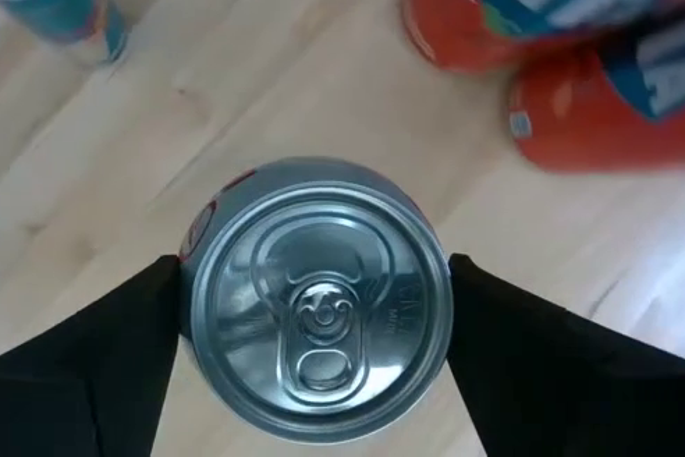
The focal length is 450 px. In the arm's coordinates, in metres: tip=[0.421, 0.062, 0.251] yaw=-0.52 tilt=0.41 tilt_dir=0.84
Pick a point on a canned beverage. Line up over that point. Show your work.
Canned beverage: at (311, 372)
Where the gripper would land: (320, 280)
Offset right in the picture ≈ -0.004 m
Offset up in the picture ≈ -0.016 m
Picture right, in the arm's axes = (cos(yaw), sin(yaw)) = (cos(-0.52), sin(-0.52)) = (0.868, -0.497)
Picture up, in the arm's axes = (-sin(yaw), cos(yaw)) = (0.497, 0.868)
Move = offset right × picture right + offset up × picture up = -0.004 × (0.868, -0.497) + (-0.016) × (0.497, 0.868) = (-0.011, -0.012) m
Goal = tip + move = (0.421, 0.062) + (-0.011, -0.012) = (0.410, 0.050) m
Distance to move = √((-0.011)² + (-0.012)²) = 0.016 m
Lined up before moving (within 0.02 m)? 0.016 < 0.02, so yes
